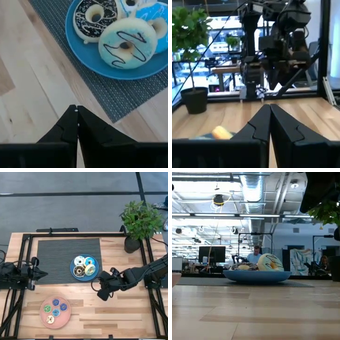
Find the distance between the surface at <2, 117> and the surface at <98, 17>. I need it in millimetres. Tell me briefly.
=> I'd say 244 mm.
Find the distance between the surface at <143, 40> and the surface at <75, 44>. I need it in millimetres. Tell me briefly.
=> I'd say 111 mm.
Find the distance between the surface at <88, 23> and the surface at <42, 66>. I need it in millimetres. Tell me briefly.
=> I'd say 113 mm.
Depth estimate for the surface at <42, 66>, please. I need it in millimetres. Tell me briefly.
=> Its depth is about 280 mm.
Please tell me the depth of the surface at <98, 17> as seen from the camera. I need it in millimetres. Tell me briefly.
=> Depth: 268 mm.
